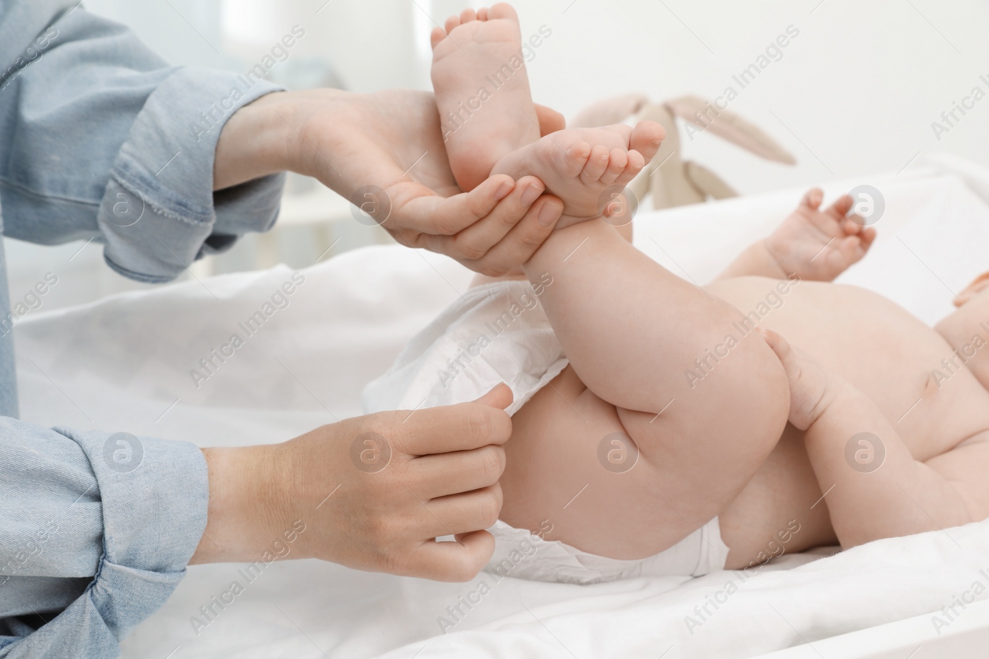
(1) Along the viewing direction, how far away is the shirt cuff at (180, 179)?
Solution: Approximately 23.0 inches
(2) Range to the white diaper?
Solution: Approximately 19.9 inches
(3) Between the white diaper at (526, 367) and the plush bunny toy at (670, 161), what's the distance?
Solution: Approximately 19.9 inches
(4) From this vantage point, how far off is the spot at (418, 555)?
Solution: Approximately 17.5 inches
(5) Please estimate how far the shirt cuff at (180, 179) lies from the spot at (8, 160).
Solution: Approximately 3.8 inches
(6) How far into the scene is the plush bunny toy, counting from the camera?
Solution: Approximately 37.7 inches
